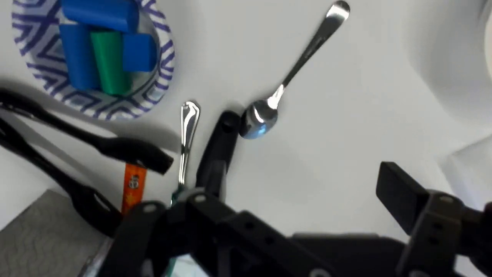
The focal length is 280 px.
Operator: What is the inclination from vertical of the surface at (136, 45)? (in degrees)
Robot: 75 deg.
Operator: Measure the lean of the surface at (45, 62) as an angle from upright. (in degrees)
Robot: 38 deg.
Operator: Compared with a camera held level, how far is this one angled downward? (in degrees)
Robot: 62 deg.
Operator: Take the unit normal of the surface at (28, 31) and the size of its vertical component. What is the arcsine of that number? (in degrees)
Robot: 46 deg.
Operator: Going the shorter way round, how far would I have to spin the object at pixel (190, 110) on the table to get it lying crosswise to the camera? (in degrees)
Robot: 77 deg.
